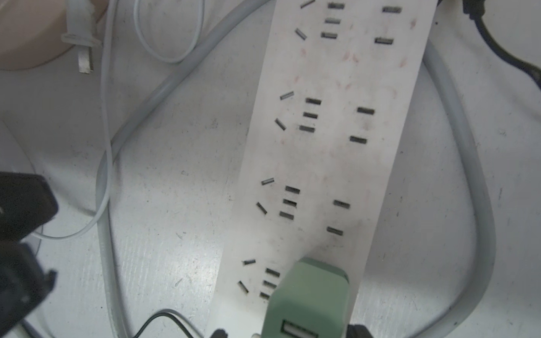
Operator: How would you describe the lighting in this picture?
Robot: Dim and rather flat
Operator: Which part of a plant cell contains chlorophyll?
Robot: The chloroplasts
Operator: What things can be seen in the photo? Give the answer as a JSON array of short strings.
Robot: ["power strip", "green adapter", "thick grey cord", "thin white cable", "black cable", "white surface", "black gripper parts"]
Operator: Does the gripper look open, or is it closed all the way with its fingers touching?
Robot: Open, not fully closed
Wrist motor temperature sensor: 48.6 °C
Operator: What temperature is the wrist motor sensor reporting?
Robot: The wrist motor sensor reports 48.6 °C.
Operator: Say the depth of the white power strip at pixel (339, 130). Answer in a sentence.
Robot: Looking through the camera, the white power strip at pixel (339, 130) is about 4.9 inches away.
